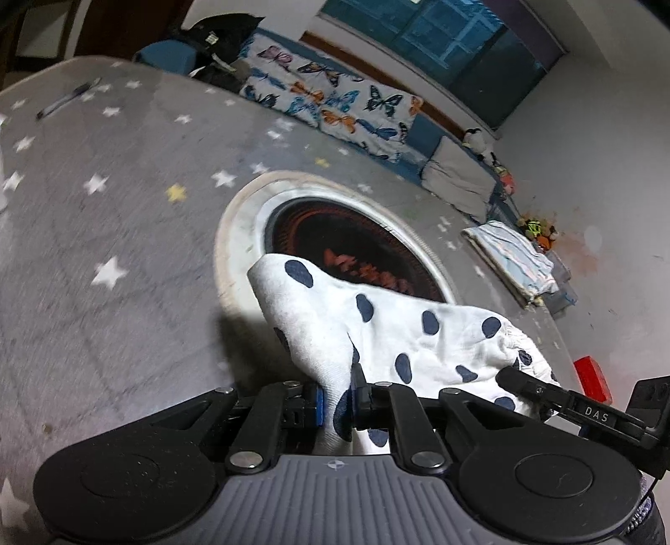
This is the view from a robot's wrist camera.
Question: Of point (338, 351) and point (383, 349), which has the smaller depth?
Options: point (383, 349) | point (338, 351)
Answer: point (338, 351)

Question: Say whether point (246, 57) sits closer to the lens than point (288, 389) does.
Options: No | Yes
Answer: No

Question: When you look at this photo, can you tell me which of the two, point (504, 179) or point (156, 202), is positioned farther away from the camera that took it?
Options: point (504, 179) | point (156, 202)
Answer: point (504, 179)

